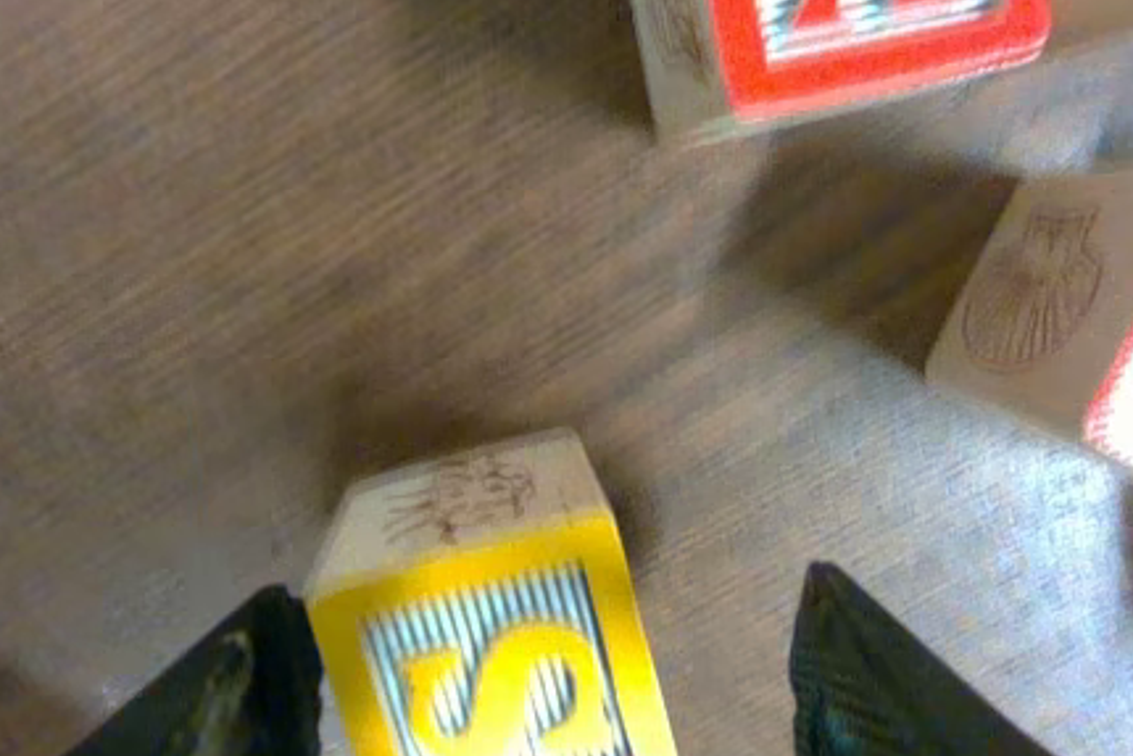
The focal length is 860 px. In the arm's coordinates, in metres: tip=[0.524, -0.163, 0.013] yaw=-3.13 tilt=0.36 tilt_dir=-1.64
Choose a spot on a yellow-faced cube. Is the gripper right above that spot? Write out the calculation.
Yellow-faced cube: pixel (475, 617)
Spot straight below the gripper: (517, 630)
Error right in the picture ≈ -0.004 m
Error up in the picture ≈ 0.007 m
Picture right, in the arm's axes = (cos(yaw), sin(yaw)) = (cos(-3.13), sin(-3.13)) = (-1.000, -0.012)
Picture up, in the arm's axes = (-sin(yaw), cos(yaw)) = (0.012, -1.000)
Move = error right × picture right + error up × picture up = -0.004 × (-1.000, -0.012) + 0.007 × (0.012, -1.000) = (0.004, -0.007) m
Goal = tip + move = (0.524, -0.163) + (0.004, -0.007) = (0.528, -0.170) m
Distance to move = √(0.004² + (-0.007)²) = 0.008 m
Lined up (within 0.02 m)? 0.008 < 0.02, so yes
